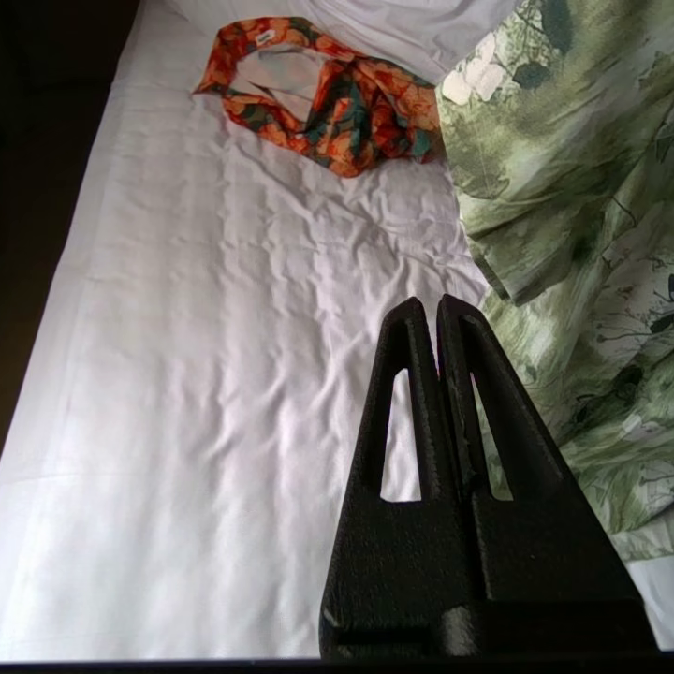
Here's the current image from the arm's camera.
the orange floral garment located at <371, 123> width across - 20.2 centimetres.
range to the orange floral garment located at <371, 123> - 99.8 centimetres.
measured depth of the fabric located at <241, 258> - 87.5 centimetres.
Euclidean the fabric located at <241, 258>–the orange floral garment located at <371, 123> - 33.1 centimetres.
